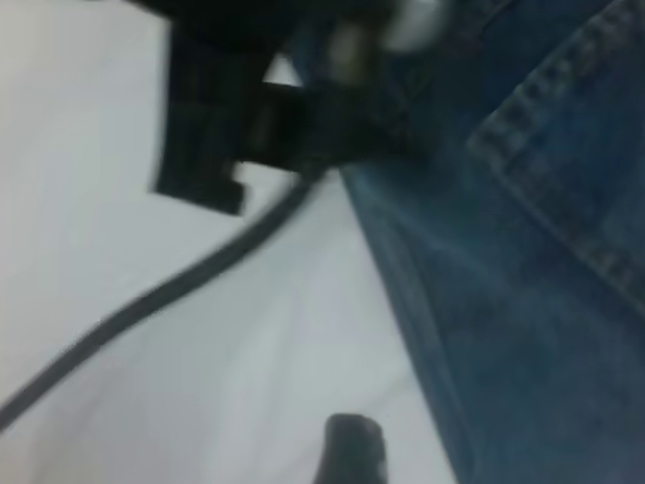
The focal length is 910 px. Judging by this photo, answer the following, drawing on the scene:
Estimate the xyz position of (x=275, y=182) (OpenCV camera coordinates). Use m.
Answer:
(-0.021, -0.027, 0.409)

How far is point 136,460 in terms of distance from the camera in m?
0.449

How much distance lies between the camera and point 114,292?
1.557 ft

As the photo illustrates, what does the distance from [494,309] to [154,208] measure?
20.7cm

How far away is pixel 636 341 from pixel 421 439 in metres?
0.093

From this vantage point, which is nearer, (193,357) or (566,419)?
(566,419)

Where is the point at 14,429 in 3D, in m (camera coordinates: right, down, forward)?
(-0.177, 0.108, 0.518)

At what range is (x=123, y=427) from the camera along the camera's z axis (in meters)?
0.458

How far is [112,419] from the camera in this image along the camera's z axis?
46.5 centimetres

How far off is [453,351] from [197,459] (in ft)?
0.497

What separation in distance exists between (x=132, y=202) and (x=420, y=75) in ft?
0.630

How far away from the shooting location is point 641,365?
0.288 metres

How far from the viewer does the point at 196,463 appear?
0.422 m

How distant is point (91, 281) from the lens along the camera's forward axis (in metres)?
0.488

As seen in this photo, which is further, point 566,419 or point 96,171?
point 96,171

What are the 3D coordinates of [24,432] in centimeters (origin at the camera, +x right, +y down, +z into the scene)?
(-16.9, 10.8, 51.1)

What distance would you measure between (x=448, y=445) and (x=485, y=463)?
0.056 feet

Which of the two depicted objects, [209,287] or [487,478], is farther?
[209,287]

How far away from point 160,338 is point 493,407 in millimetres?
190

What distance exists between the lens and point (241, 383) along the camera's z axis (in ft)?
1.343

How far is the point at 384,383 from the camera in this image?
35.8cm
